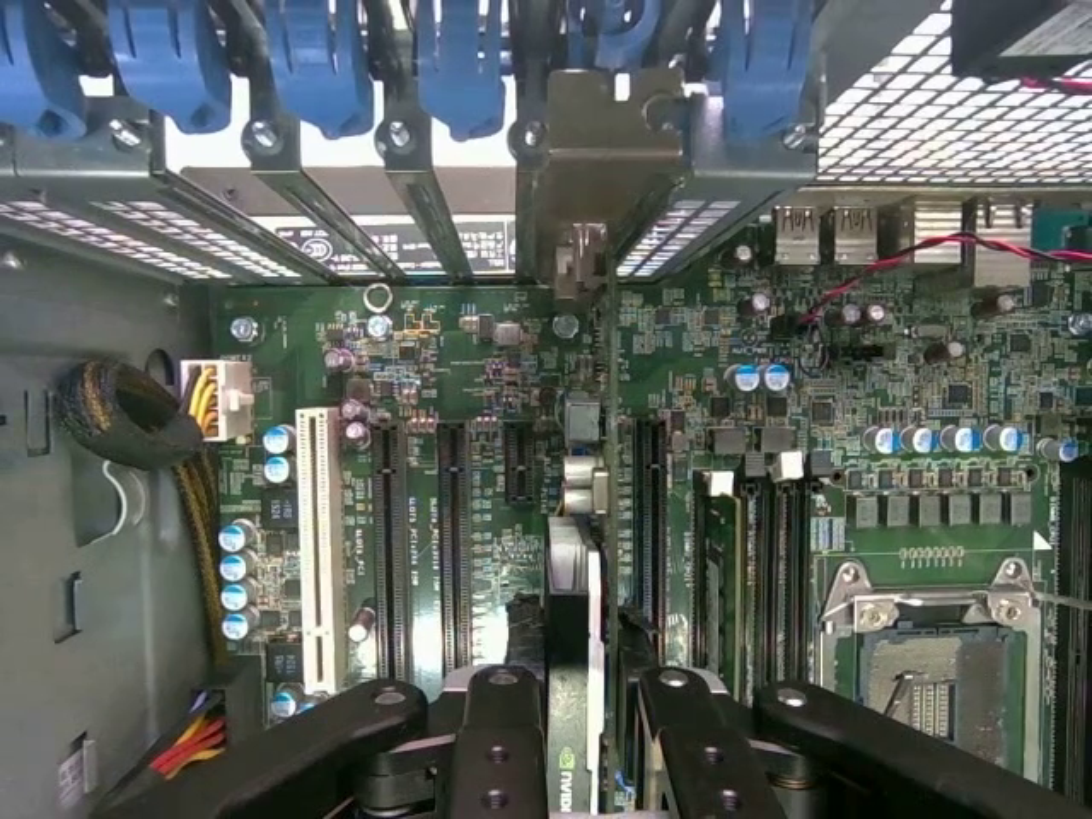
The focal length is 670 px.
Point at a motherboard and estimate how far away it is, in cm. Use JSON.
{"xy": [836, 511], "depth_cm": 21.9}
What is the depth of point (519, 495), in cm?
21.2
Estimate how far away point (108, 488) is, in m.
0.167
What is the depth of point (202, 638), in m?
0.209
